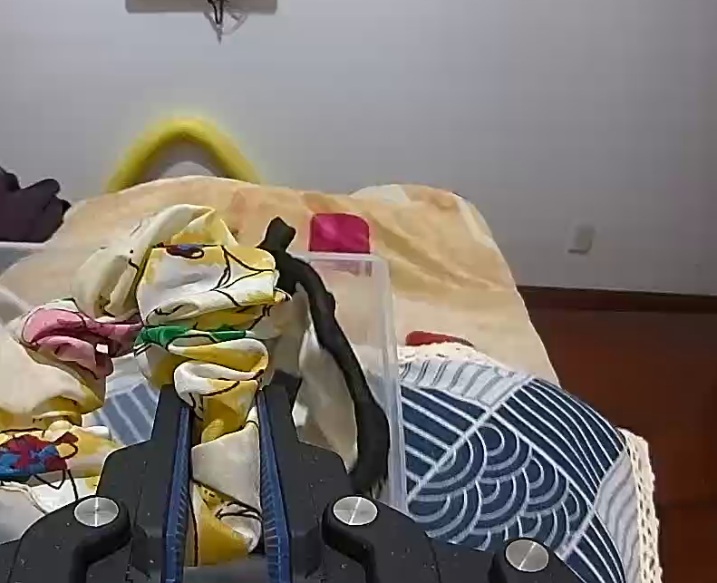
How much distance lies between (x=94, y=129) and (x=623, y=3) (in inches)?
65.11

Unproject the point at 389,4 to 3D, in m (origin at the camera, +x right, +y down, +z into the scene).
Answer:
(0.119, -0.764, 1.376)

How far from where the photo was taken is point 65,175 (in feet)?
4.90

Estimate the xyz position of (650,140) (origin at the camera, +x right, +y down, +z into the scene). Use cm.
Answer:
(100.0, -47.1, 163.7)

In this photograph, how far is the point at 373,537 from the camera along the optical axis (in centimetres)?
7.7

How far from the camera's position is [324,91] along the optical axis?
4.843 ft

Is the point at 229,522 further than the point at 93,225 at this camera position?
No

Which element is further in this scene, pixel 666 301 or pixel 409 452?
pixel 666 301

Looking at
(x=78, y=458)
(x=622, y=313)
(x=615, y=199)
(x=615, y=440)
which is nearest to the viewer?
(x=78, y=458)

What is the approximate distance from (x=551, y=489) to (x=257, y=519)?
0.18m

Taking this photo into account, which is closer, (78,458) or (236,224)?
(78,458)

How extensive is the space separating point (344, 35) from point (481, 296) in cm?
96.1

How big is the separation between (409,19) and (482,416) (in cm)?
138.2

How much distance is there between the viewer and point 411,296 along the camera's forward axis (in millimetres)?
736

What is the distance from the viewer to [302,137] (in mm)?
1535

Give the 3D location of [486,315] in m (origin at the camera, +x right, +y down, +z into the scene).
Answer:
(0.172, 0.033, 0.734)

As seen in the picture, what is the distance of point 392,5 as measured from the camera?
1.38 m

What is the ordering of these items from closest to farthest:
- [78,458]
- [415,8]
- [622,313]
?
1. [78,458]
2. [415,8]
3. [622,313]

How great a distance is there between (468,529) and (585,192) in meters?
1.69

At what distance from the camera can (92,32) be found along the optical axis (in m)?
1.30

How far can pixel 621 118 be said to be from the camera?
5.224 ft

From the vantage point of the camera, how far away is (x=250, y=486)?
105mm

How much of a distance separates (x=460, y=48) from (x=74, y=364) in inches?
60.94
